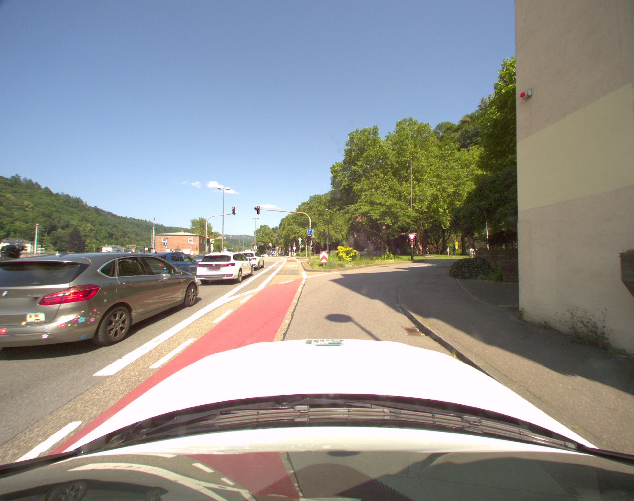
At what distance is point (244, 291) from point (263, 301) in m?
2.06

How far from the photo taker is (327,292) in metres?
8.48

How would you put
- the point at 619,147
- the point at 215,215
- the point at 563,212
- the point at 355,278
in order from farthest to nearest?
1. the point at 215,215
2. the point at 355,278
3. the point at 563,212
4. the point at 619,147

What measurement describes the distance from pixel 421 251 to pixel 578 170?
5719cm

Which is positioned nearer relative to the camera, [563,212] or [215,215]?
[563,212]

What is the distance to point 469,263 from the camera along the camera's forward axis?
10188 millimetres

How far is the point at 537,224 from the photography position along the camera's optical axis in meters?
4.17

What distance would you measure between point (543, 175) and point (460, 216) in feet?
34.7

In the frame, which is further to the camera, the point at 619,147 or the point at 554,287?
the point at 554,287

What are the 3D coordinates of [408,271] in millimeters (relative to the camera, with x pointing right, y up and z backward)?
(5497, -1399, -15014)

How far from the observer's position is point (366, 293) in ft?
26.8

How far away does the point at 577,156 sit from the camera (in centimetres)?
358

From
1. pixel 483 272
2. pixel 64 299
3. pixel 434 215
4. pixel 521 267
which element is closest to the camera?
pixel 64 299

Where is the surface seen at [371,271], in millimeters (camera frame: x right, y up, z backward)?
(3243, -1442, -15213)

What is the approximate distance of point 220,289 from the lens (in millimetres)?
9463

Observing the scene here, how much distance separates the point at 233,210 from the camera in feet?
85.7

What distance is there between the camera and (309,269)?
54.0ft

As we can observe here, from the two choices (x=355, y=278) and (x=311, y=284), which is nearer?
(x=311, y=284)

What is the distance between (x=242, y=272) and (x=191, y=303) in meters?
5.16

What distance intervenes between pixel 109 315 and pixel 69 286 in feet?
2.29

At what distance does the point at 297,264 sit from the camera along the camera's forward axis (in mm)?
25394

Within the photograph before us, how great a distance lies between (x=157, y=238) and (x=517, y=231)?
77455 mm

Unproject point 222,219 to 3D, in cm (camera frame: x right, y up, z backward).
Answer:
(-1349, 402, -3237)
